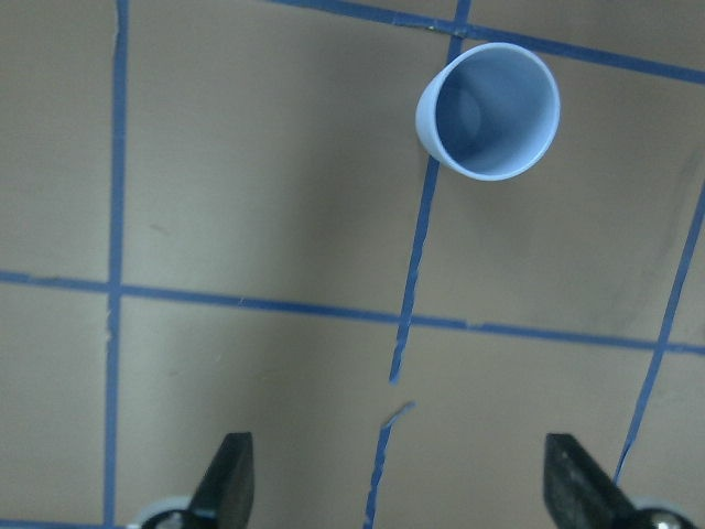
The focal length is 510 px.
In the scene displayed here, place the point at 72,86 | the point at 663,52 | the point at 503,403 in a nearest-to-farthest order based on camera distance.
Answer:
the point at 72,86 < the point at 663,52 < the point at 503,403

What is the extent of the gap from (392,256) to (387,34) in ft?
0.568

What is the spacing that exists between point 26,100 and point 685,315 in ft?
1.905

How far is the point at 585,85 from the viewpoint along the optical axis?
0.410m

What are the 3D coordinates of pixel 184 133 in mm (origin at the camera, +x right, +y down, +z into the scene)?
(-132, -99, 390)

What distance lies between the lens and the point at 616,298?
458 millimetres

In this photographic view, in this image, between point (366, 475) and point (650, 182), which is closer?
point (650, 182)

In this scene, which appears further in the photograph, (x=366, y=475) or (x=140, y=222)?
(x=366, y=475)

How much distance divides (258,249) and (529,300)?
0.240 metres

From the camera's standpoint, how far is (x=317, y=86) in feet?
1.282

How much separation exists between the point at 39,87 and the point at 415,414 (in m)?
0.405

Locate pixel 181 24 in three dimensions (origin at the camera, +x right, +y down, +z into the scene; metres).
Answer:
(-0.129, -0.174, 0.371)

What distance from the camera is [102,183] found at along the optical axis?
39.4cm

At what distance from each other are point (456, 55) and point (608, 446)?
0.394 meters

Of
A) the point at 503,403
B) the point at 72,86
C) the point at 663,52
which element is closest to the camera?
the point at 72,86

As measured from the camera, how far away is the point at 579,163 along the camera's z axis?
1.395 ft

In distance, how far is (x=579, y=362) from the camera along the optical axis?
471 millimetres

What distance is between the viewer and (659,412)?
0.493 meters

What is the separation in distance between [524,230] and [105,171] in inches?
13.49

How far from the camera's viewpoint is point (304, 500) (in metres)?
0.482

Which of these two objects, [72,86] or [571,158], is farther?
[571,158]

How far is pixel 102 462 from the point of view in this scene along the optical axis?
453 millimetres

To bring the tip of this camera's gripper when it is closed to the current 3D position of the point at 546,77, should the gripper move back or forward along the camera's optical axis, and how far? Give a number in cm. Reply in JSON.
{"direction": "forward", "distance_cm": 15.4}

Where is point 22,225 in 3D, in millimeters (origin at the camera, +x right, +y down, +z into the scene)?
(-261, -30, 396)

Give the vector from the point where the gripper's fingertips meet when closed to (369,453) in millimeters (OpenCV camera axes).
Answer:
(0, 119, 315)

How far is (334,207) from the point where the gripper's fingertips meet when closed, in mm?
277

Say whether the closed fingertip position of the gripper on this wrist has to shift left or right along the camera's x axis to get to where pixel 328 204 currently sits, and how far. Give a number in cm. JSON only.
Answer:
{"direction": "left", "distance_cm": 3.5}
